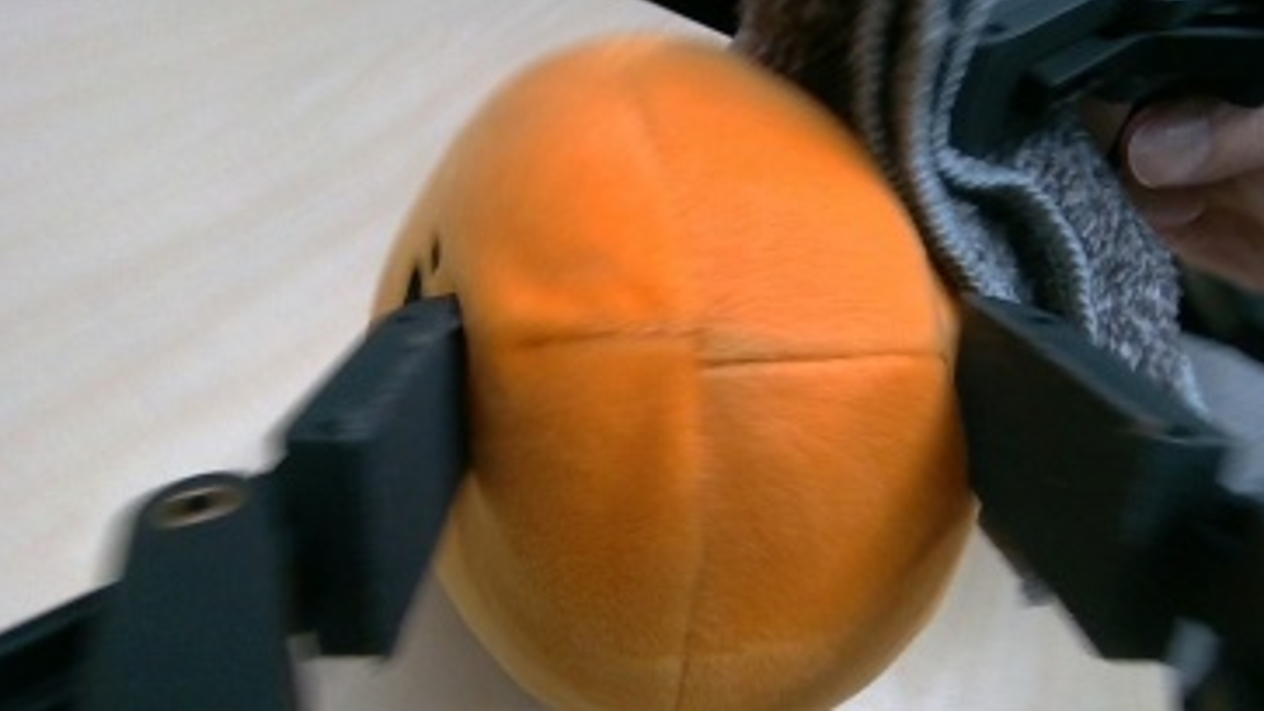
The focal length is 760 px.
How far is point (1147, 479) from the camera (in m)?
0.065
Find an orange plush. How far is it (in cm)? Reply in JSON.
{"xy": [712, 510], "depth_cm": 8.0}
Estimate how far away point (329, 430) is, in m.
0.065
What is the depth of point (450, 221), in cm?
9.9
